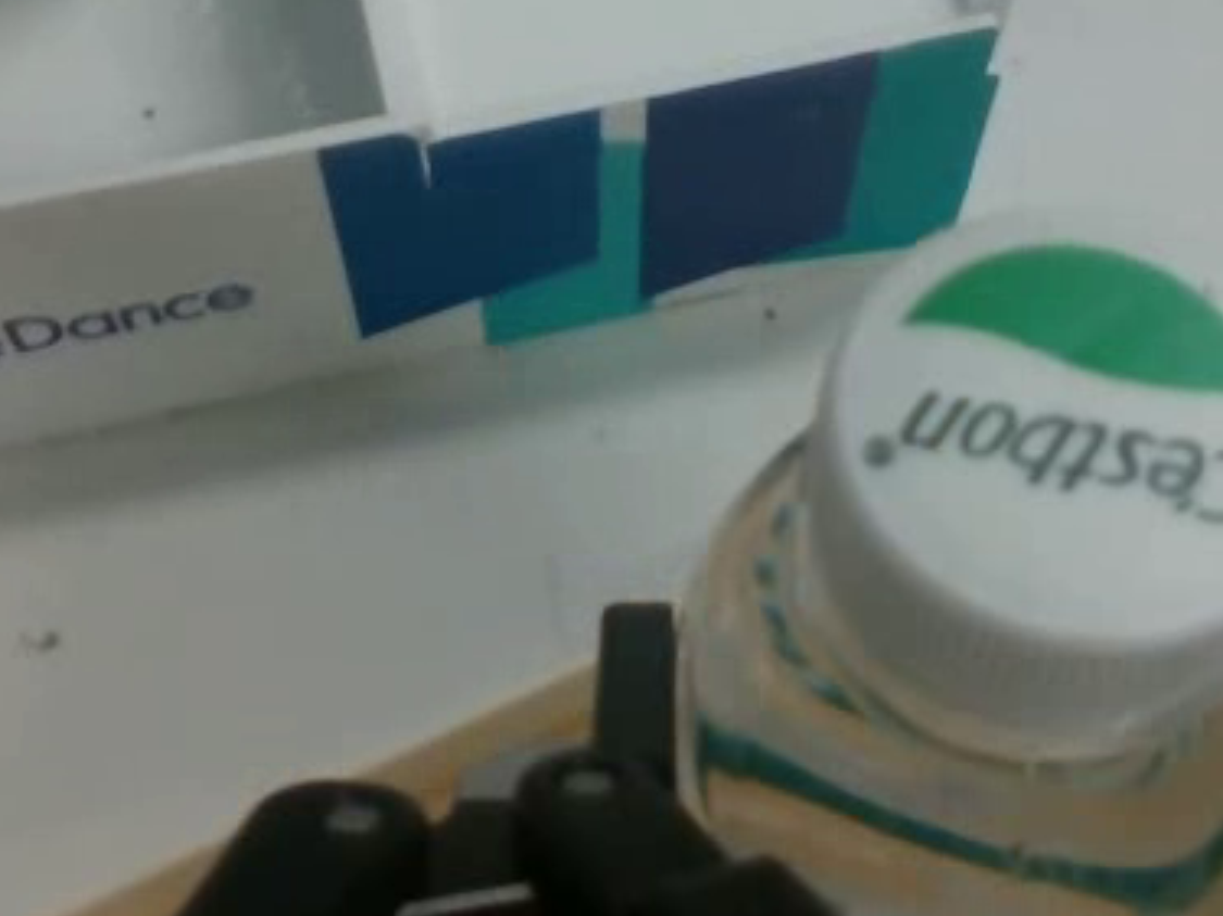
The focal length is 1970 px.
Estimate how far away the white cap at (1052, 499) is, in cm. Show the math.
True size: about 3.8 cm
Endpoints: (953, 729), (1164, 241)
Apparent size = sqrt((1164 - 953)^2 + (729 - 241)^2) = 532 px
Distance from the camera = focal length * true size / apparent size = 1970 * 3.8 / 532 = 14.1 cm
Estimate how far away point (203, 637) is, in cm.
36.9
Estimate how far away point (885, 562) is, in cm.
12.7
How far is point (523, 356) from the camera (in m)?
0.396
